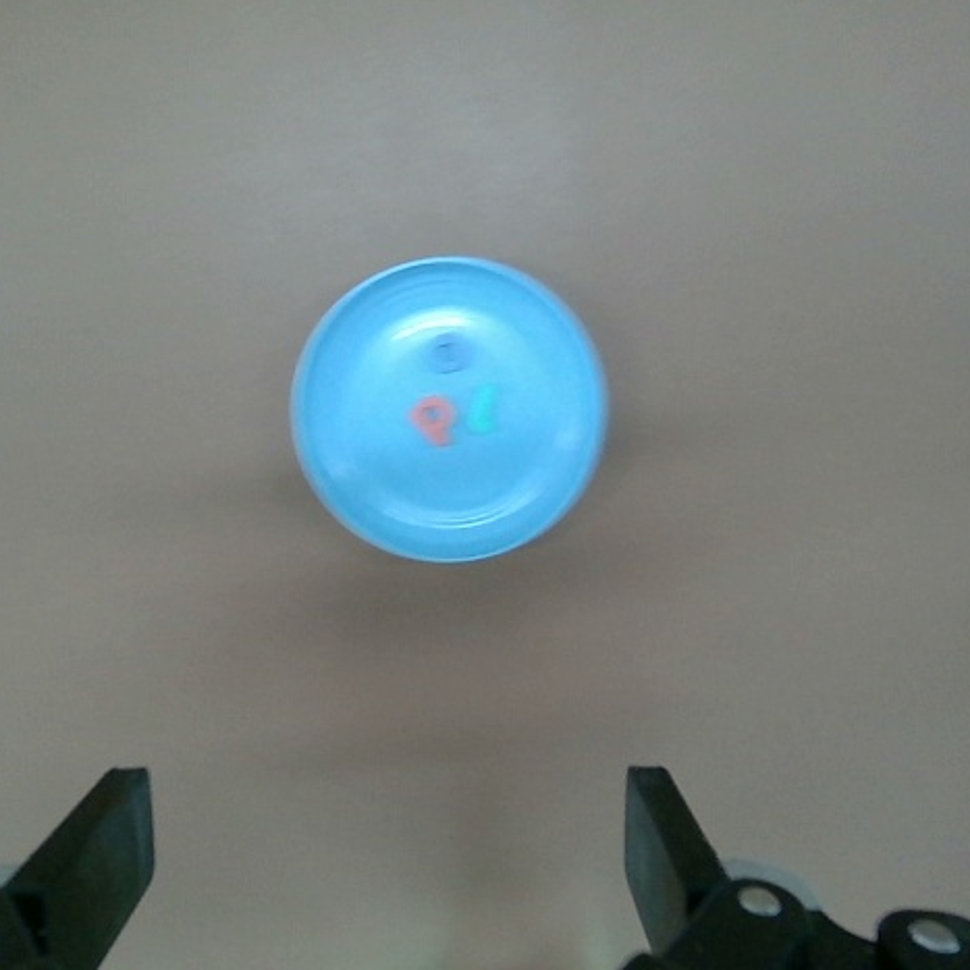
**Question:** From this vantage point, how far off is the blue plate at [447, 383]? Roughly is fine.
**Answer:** 53 cm

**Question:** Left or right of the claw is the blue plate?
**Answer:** right

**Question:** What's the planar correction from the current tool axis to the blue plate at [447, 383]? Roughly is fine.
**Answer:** 1 cm to the right, 9 cm up

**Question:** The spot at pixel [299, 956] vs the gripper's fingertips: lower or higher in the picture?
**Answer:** lower

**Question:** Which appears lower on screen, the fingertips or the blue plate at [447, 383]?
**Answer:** the fingertips

